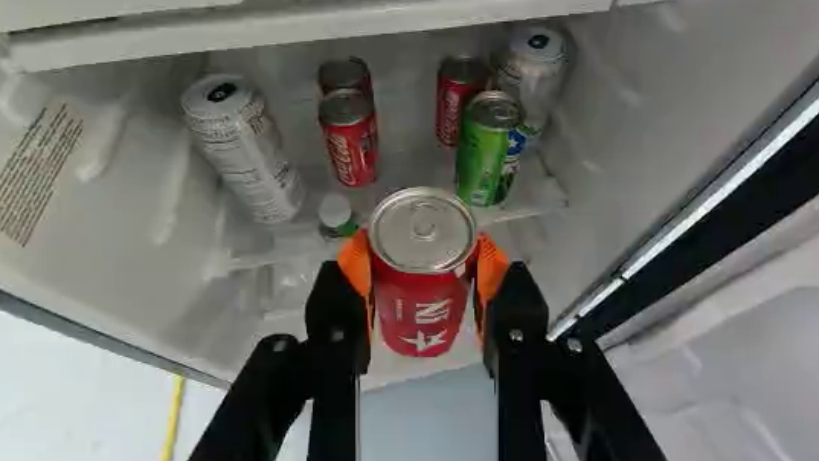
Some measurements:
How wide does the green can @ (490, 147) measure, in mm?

That'd be about 57 millimeters.

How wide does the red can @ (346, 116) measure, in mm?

That'd be about 52 millimeters.

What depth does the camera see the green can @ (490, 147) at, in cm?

Looks like 34.3 centimeters.

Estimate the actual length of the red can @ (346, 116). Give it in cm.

I make the red can @ (346, 116) about 10.8 centimeters.

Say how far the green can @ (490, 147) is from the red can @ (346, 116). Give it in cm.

14.4 centimeters or so.

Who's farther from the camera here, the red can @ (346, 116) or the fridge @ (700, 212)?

My answer is the red can.

